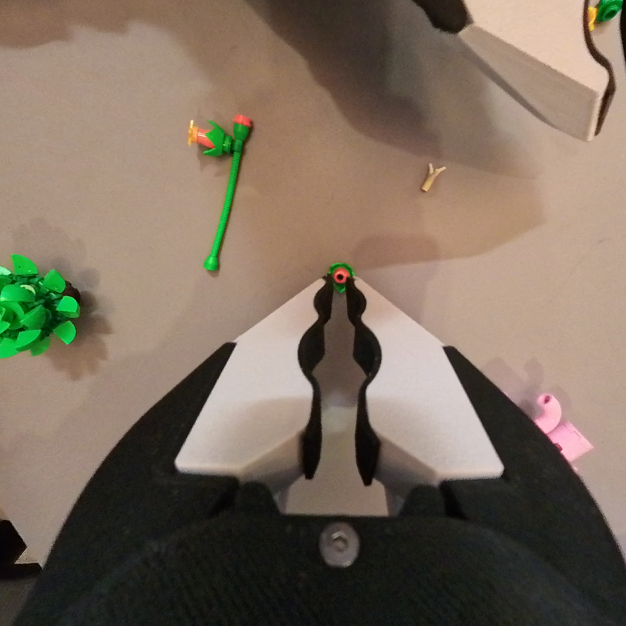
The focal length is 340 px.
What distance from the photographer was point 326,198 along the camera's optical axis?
0.160 m

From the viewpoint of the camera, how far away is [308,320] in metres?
0.104

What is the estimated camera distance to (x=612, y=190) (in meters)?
0.139

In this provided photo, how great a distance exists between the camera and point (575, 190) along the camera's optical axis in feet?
0.464

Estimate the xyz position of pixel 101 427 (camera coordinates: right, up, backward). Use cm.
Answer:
(-12.9, -7.0, -22.4)

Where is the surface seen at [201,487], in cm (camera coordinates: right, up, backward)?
(-2.0, -3.1, -6.3)

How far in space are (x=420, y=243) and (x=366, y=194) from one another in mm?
35

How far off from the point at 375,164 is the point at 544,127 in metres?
0.073

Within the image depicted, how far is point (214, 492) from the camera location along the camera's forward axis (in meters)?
0.062

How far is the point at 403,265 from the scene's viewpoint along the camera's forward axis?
0.538ft

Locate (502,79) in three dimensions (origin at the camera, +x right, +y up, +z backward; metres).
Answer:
(0.049, 0.060, -0.082)

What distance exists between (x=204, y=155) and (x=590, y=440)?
9.94 inches

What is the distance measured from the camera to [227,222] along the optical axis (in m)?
0.170

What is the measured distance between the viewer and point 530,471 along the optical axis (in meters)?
0.060

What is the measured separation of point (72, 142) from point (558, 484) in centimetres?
22.2

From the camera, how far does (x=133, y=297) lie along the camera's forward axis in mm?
191

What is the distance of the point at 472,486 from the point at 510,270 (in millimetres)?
130

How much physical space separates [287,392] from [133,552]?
38 mm
